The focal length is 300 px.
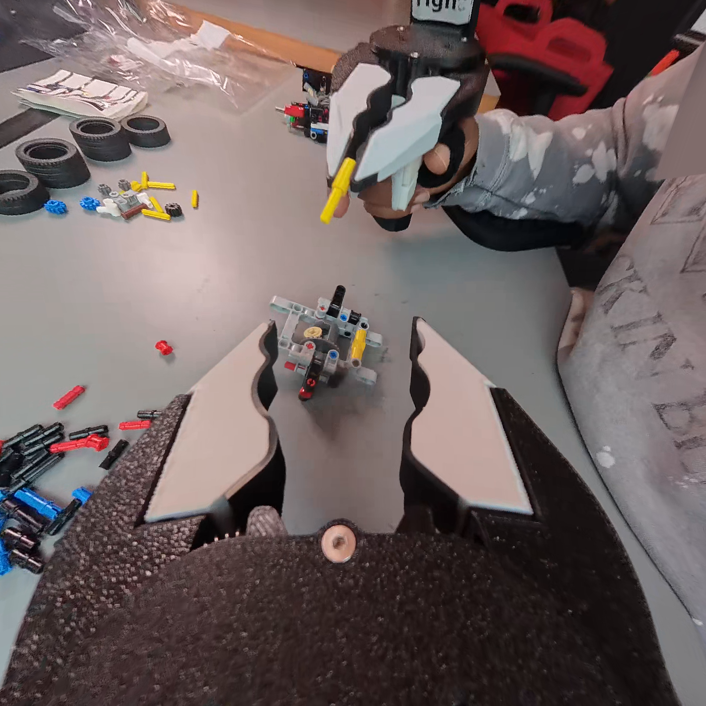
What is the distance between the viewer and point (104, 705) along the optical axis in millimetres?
36

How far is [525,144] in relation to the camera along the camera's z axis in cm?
27.2

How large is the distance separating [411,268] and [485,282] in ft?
0.26

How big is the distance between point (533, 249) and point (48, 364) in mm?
448

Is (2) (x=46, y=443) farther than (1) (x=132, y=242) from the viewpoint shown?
No

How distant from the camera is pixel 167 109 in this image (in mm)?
373

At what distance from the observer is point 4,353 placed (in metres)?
0.18

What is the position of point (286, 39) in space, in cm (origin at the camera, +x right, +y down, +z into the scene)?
(-11.2, -52.5, 49.5)

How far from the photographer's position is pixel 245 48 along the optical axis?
491 mm

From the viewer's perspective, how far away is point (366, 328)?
0.21 m

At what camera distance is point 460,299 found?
279mm

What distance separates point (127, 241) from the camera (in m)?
0.25

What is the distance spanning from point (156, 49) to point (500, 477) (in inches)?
23.62

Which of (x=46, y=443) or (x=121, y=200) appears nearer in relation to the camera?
(x=46, y=443)

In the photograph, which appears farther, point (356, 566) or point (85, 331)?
point (85, 331)

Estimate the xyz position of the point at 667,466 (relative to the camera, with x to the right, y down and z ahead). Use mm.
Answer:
(188, 68, 177)

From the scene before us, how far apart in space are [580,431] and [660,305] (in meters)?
0.10

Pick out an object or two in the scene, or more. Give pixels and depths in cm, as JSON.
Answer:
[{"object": "lego assembly", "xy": [327, 345], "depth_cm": 19.4}, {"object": "yellow axle", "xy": [338, 189], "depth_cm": 14.3}, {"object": "desk", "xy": [458, 275], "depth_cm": 29.7}]
